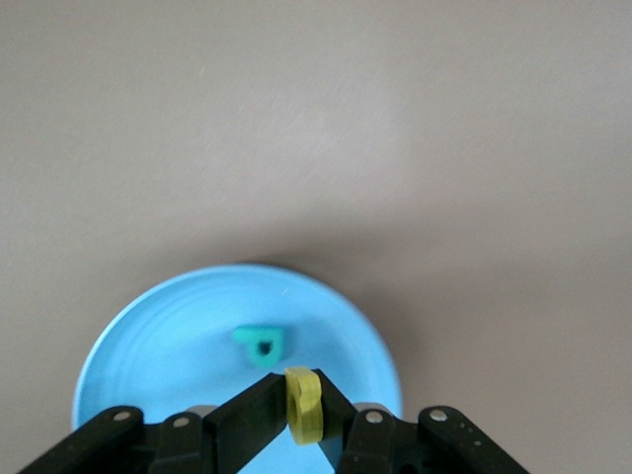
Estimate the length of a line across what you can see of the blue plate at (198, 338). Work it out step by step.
Real size ≈ 17.0 cm
Edges: (92, 348), (380, 338)
Size in the image = √((380 − 92)² + (348 − 338)²) = 288 px
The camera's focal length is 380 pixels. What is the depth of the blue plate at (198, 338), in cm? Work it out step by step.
Distance from the camera = focal length × real size ÷ size in the image = 380 × 17.0 ÷ 288 = 22.4 cm
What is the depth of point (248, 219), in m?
0.243
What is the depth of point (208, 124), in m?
0.234
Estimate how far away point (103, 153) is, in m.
0.232
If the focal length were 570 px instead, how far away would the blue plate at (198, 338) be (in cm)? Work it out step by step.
Distance from the camera = focal length × real size ÷ size in the image = 570 × 17.0 ÷ 288 = 33.6 cm
